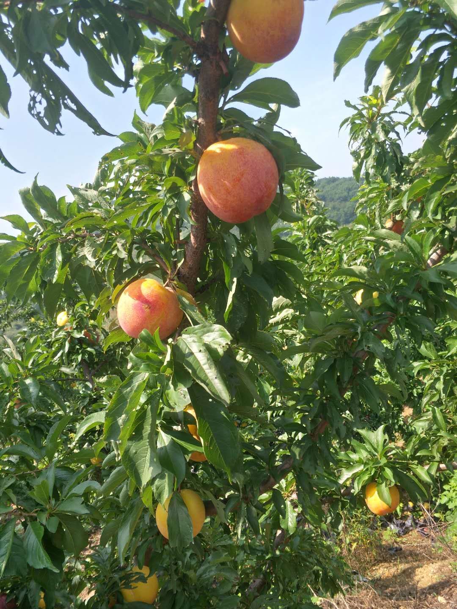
For a two-finger grasp, how wide is the narrow green leaf at (216, 430)?
1: 0.193 m 2: 0.103 m 3: 0.029 m 4: 0.055 m

3

Not the pixel distance, the real one: how far is the narrow green leaf at (216, 430) from the green leaf at (144, 447)?
1: 0.031 m 2: 0.060 m

2

Is the breadth of the peach at (238, 179) smaller than 0.05 m?
1: No 2: Yes

1

In this picture, how far from the camera is the narrow green leaf at (216, 430)?
1: 1.697 m 2: 0.437 m 3: 0.861 m

2

